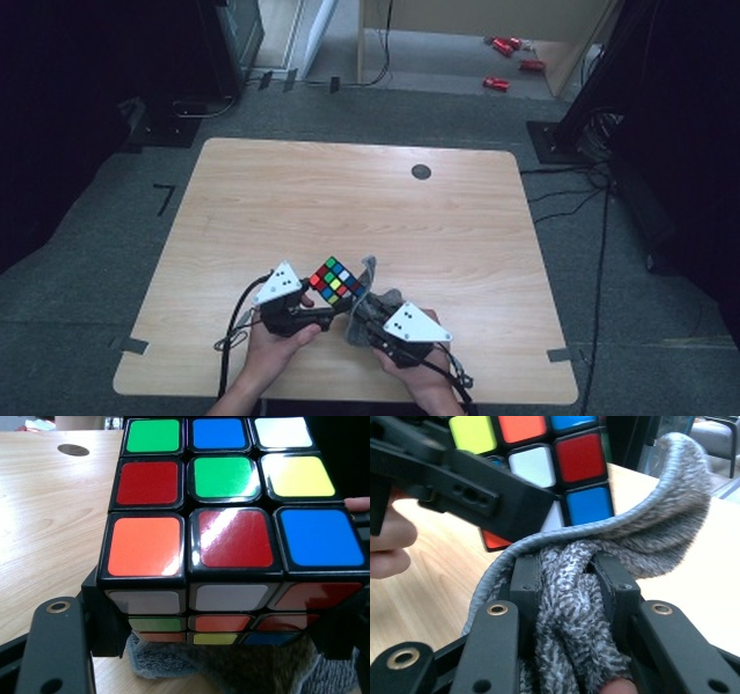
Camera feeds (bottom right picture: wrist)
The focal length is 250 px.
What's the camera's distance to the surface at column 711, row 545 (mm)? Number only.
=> 330
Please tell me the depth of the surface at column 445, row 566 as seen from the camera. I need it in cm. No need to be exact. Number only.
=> 25
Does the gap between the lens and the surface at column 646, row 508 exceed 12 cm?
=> No
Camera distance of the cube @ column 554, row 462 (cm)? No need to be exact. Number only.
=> 9
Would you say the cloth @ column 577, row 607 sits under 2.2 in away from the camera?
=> No
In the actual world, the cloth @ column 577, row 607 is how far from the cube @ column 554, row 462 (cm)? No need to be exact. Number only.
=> 5
